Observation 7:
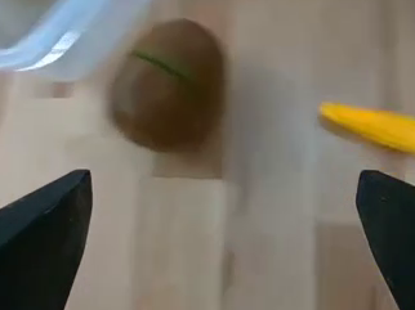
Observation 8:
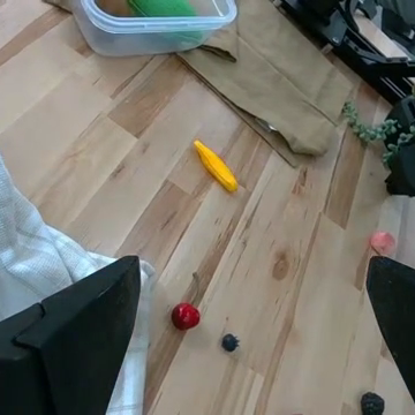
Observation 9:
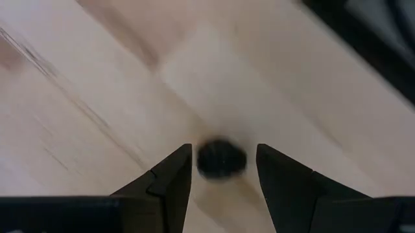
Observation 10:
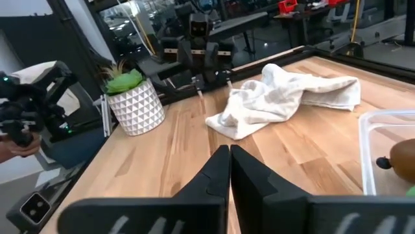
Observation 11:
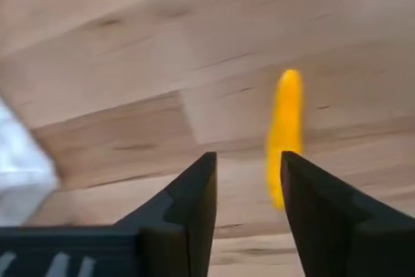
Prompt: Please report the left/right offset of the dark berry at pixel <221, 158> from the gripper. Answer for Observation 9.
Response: Around 0.3 cm left.

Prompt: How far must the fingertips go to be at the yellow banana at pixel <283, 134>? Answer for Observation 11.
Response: I estimate 2.9 cm.

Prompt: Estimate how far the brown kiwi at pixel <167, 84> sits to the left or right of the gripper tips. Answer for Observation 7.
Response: Looks like 2.3 cm left.

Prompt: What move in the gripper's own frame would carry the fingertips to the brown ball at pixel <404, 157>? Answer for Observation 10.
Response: To get to the brown ball at pixel <404, 157>: 19.1 cm right, 6.0 cm down and 9.4 cm forward.

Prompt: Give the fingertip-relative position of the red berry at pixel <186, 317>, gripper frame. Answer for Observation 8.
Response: Shift 4.6 cm left, 13.4 cm down and 16.5 cm forward.

